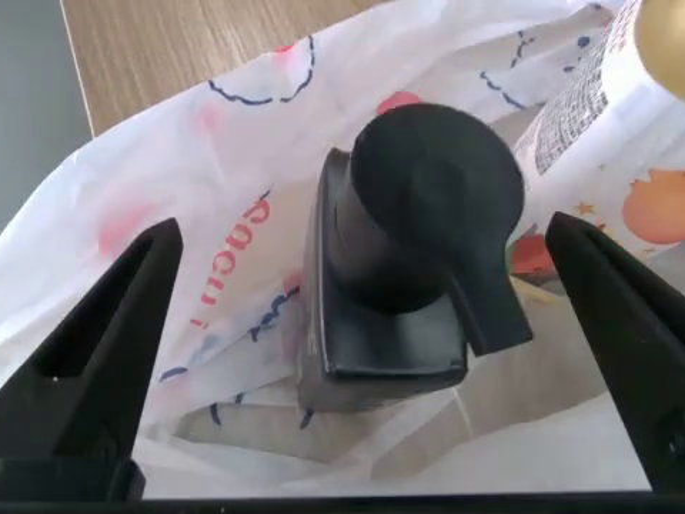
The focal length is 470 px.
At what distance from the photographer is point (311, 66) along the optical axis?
0.564ft

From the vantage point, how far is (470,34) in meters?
0.198

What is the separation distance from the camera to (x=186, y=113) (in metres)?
0.148

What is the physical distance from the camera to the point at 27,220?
5.02 inches

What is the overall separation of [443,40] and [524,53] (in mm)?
35

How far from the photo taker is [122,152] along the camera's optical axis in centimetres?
14.1

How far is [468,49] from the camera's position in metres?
0.199

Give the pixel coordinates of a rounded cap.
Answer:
(407,249)

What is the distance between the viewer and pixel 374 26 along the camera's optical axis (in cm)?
18.7

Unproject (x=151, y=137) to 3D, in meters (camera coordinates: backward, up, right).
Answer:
(-0.143, 0.038, -0.060)

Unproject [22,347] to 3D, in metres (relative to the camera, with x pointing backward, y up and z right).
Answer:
(-0.129, -0.026, -0.092)

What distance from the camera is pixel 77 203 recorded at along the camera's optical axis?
0.135 meters
